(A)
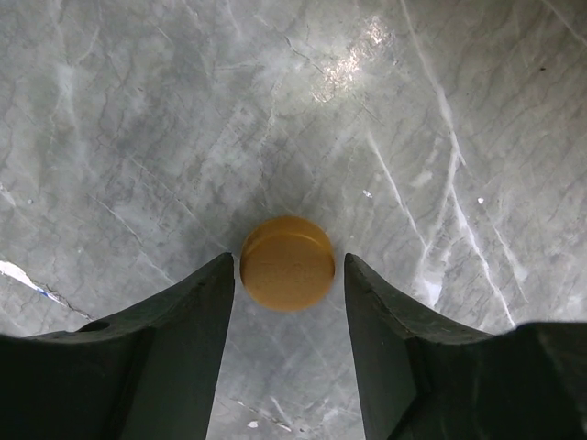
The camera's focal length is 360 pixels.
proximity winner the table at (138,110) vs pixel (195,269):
table at (138,110)
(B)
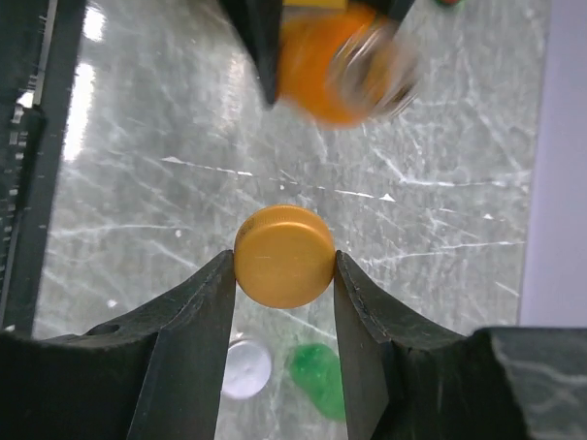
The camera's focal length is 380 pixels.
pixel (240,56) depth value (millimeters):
480
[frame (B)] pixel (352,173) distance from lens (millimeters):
536
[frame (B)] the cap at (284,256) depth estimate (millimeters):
140
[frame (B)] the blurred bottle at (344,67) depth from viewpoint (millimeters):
179
